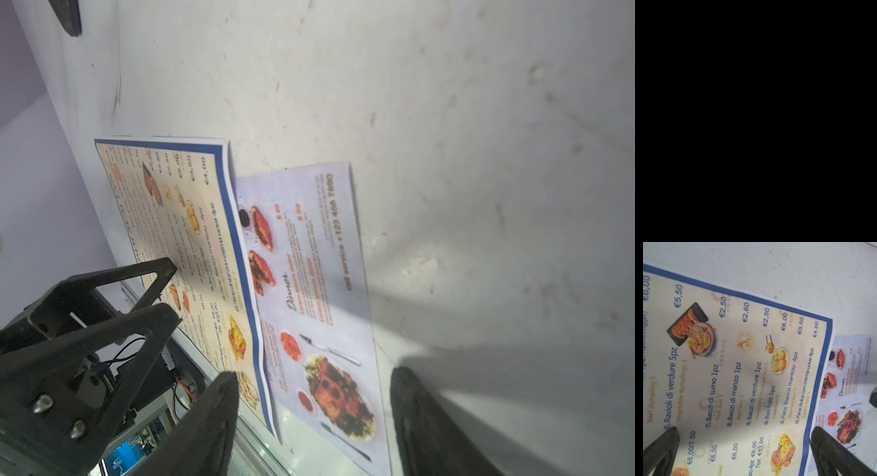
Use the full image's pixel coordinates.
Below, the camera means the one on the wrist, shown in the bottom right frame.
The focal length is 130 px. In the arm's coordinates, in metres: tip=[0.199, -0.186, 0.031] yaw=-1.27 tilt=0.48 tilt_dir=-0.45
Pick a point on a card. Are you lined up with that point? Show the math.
Card: at (848, 389)
Spot straight below the gripper: (740, 420)
Offset right in the picture ≈ 0.128 m
Offset up in the picture ≈ 0.010 m
Picture right, in the arm's axes = (cos(yaw), sin(yaw)) = (cos(-1.27), sin(-1.27)) = (0.296, -0.955)
Picture up, in the arm's axes = (-sin(yaw), cos(yaw)) = (0.955, 0.296)
Move = offset right × picture right + offset up × picture up = 0.128 × (0.296, -0.955) + 0.010 × (0.955, 0.296) = (0.047, -0.119) m
Target = tip + move = (0.199, -0.186) + (0.047, -0.119) = (0.246, -0.305) m
Length of the move = √(0.047² + (-0.119)²) = 0.128 m
Lined up (within 0.02 m)? 0.128 ≥ 0.02, so no
